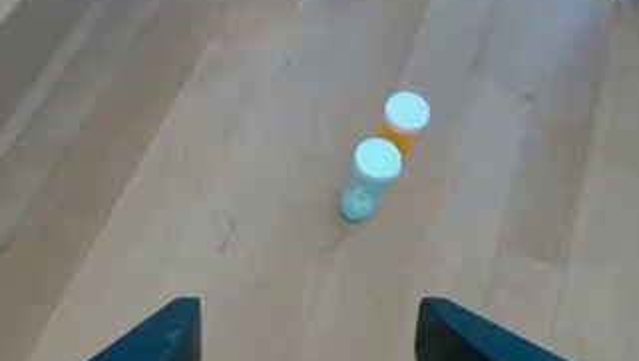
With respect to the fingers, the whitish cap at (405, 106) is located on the right.
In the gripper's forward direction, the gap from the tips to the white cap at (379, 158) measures twenty-seven centimetres.
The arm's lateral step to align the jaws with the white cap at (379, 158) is seven centimetres to the right.
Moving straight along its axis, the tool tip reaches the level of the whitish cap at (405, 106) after twenty-nine centimetres.
